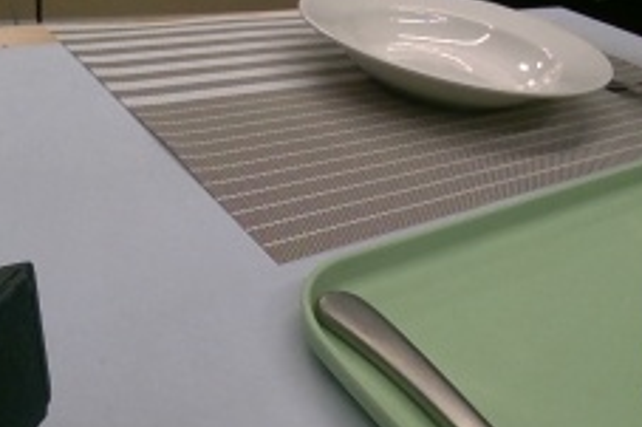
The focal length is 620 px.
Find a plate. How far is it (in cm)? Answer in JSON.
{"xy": [456, 49], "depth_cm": 47.6}
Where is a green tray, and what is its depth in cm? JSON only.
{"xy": [521, 292], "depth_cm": 24.7}
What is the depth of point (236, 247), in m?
0.250
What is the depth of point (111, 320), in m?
0.209
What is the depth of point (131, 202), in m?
0.266
